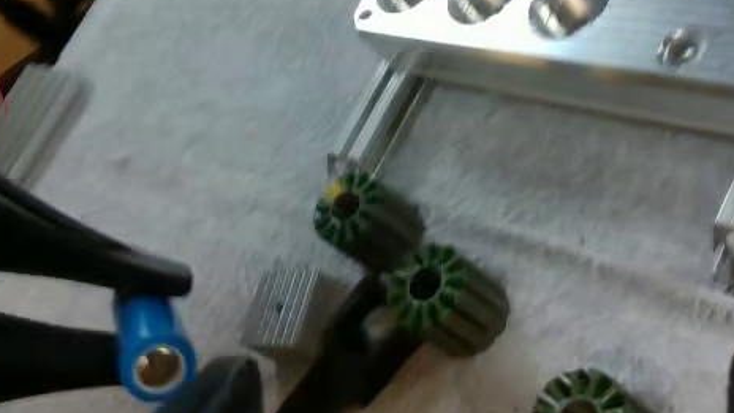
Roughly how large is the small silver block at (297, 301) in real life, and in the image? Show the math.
Physical size ≈ 4.7 cm
Edge pixels: (272, 358), (312, 268)
Size in pixels = √((312 - 272)² + (358 - 268)²) = 98 px
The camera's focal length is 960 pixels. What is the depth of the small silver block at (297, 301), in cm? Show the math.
Distance from the camera = focal length × physical size / size in pixels = 960 × 4.7 / 98 = 46.0 cm
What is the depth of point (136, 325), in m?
0.256
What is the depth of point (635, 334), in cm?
39.0
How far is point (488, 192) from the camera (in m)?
0.469
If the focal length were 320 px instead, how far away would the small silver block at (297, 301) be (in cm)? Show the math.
Distance from the camera = focal length × physical size / size in pixels = 320 × 4.7 / 98 = 15.3 cm
